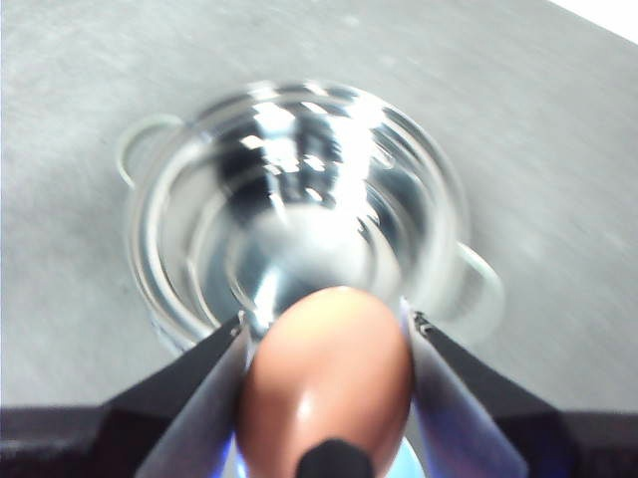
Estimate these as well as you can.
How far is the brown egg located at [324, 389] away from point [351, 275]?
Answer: Approx. 31.5 cm
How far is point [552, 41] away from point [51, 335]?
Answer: Approx. 65.3 cm
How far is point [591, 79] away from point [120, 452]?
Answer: Approx. 63.6 cm
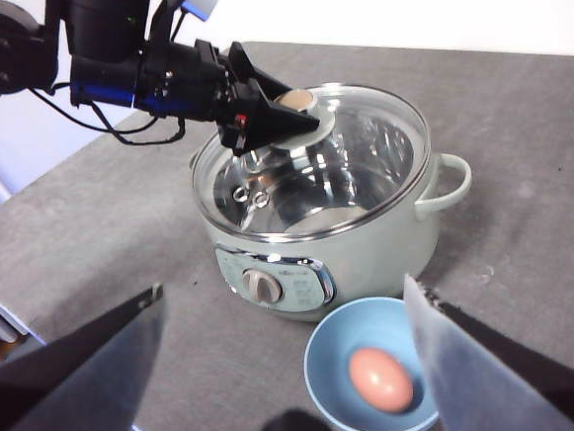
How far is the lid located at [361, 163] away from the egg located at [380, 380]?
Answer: Approx. 24.9 cm
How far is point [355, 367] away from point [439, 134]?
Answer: Approx. 38.8 cm
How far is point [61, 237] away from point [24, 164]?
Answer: Approx. 91.5 cm
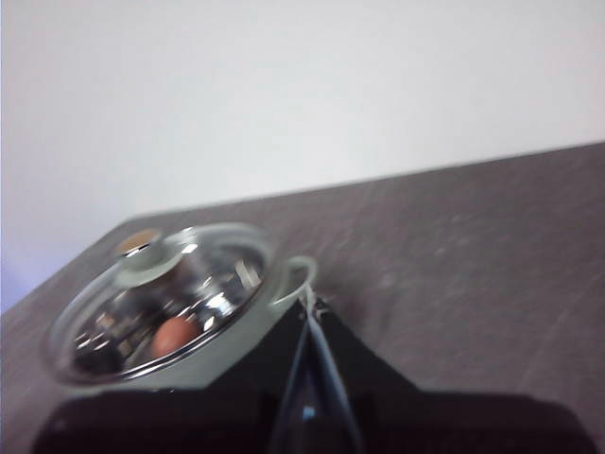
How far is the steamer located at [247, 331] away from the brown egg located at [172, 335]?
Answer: Approx. 12.8 cm
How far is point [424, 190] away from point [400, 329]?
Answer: Approx. 32.7 cm
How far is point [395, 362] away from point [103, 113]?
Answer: Approx. 84.7 cm
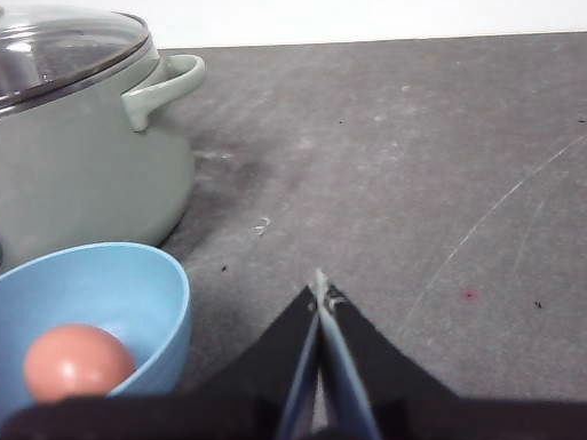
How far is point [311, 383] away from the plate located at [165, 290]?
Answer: Approx. 18.4 cm
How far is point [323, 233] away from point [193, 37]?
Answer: Approx. 58.4 cm
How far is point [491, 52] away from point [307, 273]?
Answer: Approx. 45.7 cm
